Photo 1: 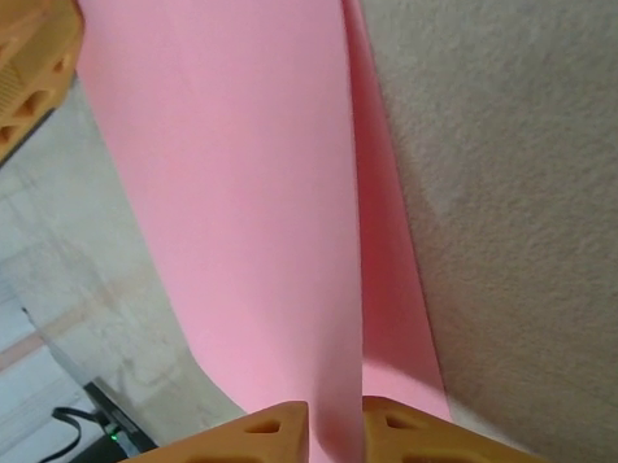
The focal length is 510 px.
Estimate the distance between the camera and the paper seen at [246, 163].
Around 0.101 m.
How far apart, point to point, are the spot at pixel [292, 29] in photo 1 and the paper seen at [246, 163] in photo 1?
Around 0.033 m.
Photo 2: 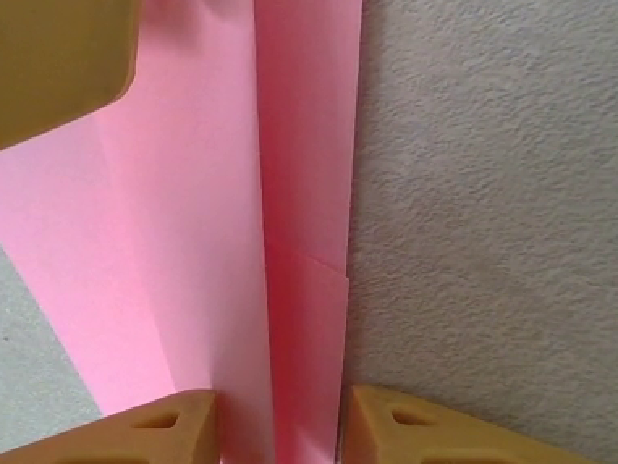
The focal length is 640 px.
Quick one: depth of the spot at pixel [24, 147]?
Around 0.117 m.
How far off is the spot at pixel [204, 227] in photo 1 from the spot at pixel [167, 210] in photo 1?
Around 0.018 m.
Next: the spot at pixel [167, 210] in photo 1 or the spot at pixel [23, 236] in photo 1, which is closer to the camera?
The spot at pixel [167, 210] in photo 1.
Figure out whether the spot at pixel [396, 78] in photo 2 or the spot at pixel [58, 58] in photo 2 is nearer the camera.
The spot at pixel [58, 58] in photo 2.
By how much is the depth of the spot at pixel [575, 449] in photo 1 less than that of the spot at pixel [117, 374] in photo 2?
0.045 m.
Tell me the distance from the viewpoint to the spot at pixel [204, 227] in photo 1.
Around 0.131 m.
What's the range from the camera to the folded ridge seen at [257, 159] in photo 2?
Around 0.086 m.
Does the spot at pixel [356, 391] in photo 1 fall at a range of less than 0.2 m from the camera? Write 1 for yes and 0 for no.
1
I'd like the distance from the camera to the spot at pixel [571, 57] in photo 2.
Around 0.066 m.
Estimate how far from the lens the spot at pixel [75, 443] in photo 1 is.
Around 0.466 m.
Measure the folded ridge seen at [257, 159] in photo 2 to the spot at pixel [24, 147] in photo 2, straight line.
Around 0.056 m.
